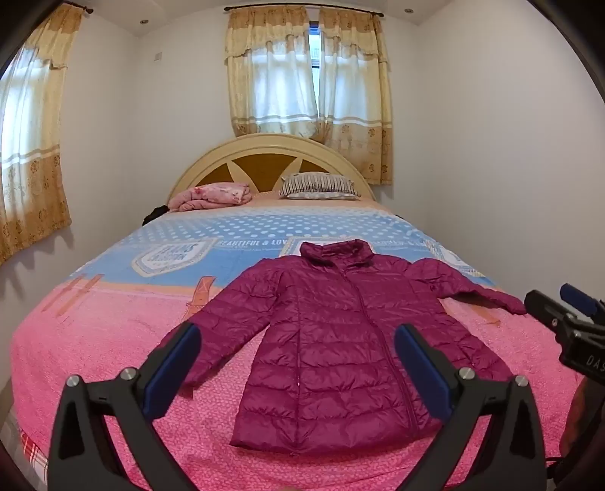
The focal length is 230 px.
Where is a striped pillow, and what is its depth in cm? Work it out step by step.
Position in the image: (303, 181)
Edges: (283, 184), (353, 184)
Apparent span = 353 - 283 = 70 px
True span ~ 52.3 cm
Distance from the camera = focal length * true span / apparent span = 230 * 52.3 / 70 = 171.8 cm
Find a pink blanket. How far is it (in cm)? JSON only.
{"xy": [217, 195], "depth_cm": 141.0}
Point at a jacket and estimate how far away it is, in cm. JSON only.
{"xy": [328, 386], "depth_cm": 29.3}
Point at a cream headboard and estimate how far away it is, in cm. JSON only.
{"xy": [259, 159], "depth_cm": 180.2}
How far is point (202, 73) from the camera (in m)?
1.506
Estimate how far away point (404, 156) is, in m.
1.830
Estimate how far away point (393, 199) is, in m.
1.993
